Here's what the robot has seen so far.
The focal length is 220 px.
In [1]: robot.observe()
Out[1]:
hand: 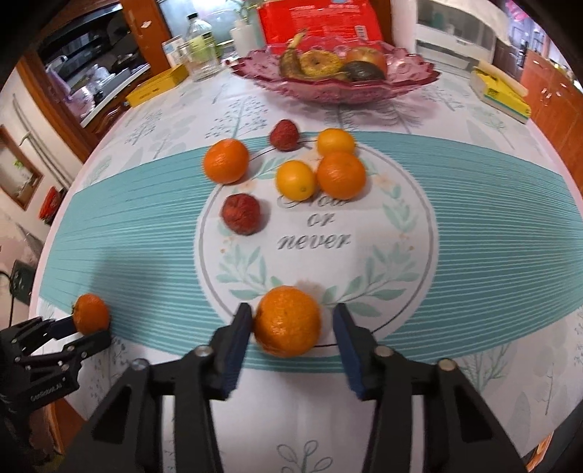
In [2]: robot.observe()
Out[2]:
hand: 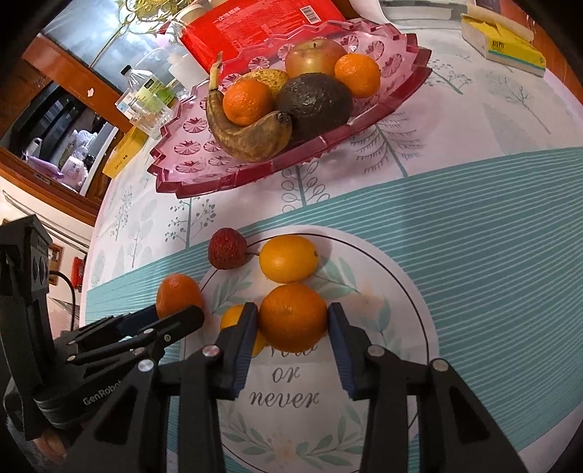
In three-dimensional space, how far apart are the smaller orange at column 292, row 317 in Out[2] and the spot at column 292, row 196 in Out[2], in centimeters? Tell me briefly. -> Roughly 10.2 centimeters.
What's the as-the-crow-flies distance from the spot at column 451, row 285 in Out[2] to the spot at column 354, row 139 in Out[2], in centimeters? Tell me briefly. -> 13.8 centimeters or so.
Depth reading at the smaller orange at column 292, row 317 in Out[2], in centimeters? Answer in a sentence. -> That's 10.8 centimeters.
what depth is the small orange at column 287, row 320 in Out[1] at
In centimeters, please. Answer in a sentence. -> That's 10.8 centimeters.
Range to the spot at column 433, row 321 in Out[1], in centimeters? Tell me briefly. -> Around 12.5 centimeters.
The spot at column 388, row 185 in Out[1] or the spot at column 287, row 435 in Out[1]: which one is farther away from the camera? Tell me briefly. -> the spot at column 388, row 185 in Out[1]
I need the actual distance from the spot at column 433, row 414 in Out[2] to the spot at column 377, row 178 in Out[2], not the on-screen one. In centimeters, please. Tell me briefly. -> approx 14.9 centimeters
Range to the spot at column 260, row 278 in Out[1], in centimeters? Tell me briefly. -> 15.7 centimeters, roughly.
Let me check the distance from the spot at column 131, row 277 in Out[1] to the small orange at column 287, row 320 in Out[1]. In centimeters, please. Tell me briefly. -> roughly 16.8 centimeters
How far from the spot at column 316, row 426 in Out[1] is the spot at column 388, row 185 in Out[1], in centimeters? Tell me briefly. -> Best guess: 19.5 centimeters.
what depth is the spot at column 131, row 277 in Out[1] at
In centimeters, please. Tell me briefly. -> About 17.5 centimeters.
